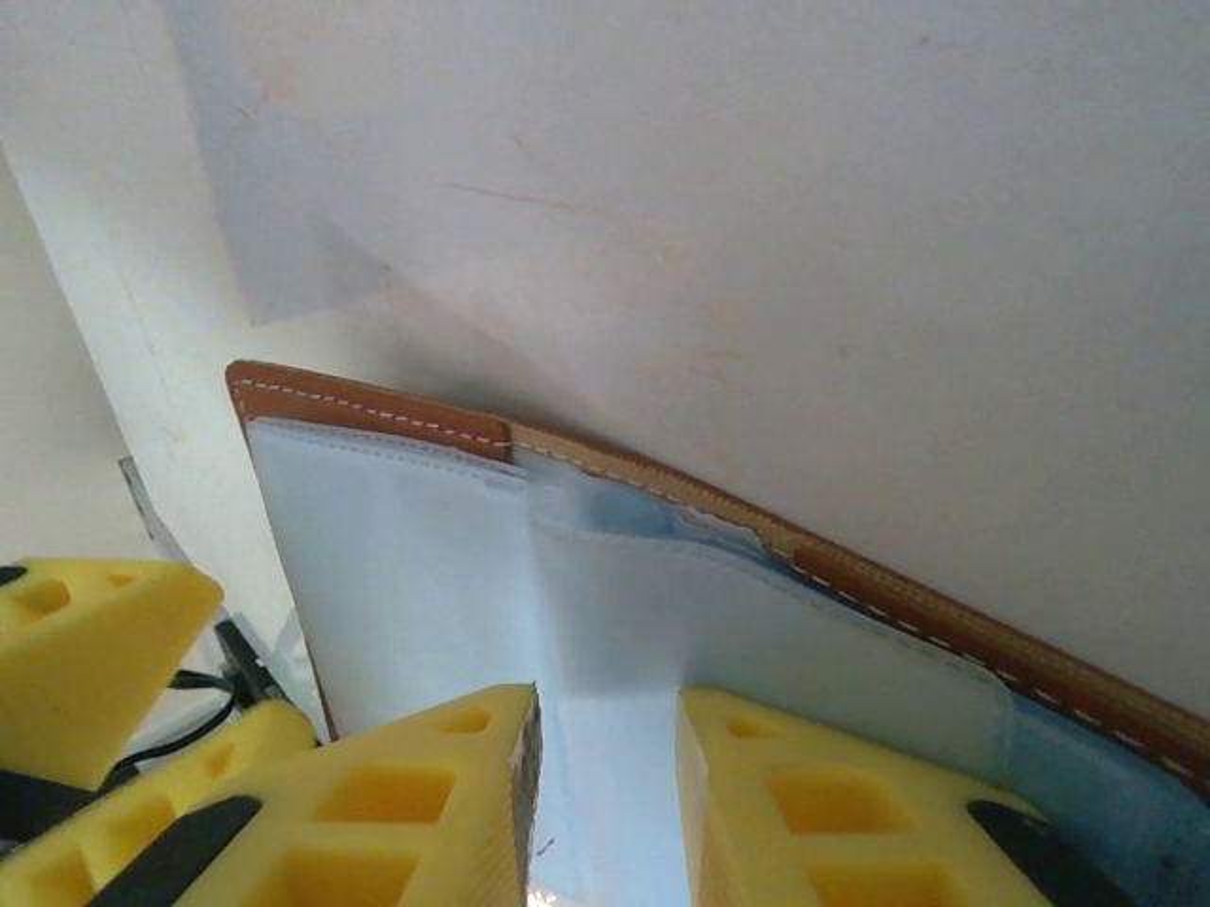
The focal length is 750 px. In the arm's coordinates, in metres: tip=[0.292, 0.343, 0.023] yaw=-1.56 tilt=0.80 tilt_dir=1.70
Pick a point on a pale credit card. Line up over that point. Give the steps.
Pale credit card: pixel (609, 645)
Where the gripper would land: (632, 703)
Offset right in the picture ~ -0.004 m
Offset up in the picture ~ 0.007 m
Picture right, in the arm's axes = (cos(yaw), sin(yaw)) = (cos(-1.56), sin(-1.56)) = (0.011, -1.000)
Picture up, in the arm's axes = (-sin(yaw), cos(yaw)) = (1.000, 0.011)
Move = offset right * picture right + offset up * picture up = -0.004 * (0.011, -1.000) + 0.007 * (1.000, 0.011) = (0.007, 0.004) m
Goal = tip + move = (0.292, 0.343) + (0.007, 0.004) = (0.299, 0.347) m
Length of the move = sqrt(0.007**2 + 0.004**2) = 0.008 m
Lined up already (within 0.02 m)? 0.008 < 0.02, so yes
